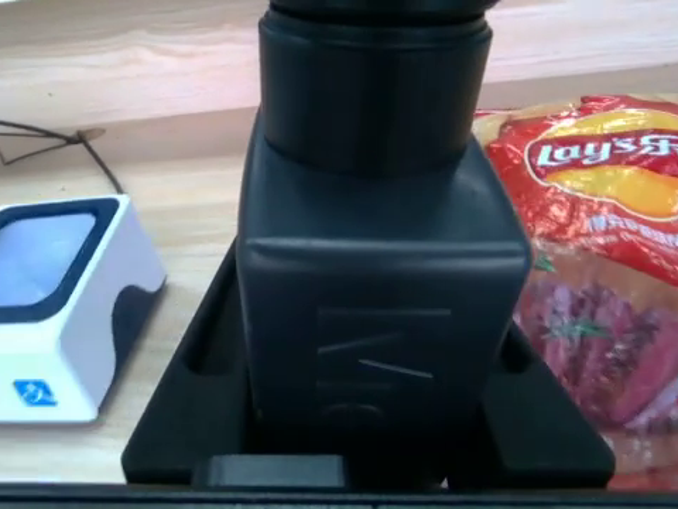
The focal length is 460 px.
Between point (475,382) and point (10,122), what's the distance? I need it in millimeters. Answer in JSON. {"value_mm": 668}
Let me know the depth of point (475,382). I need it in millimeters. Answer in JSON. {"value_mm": 69}
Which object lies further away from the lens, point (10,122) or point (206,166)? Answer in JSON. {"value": "point (10,122)"}
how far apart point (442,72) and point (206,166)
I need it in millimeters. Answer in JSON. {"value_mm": 418}
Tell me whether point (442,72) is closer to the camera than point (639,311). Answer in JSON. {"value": true}
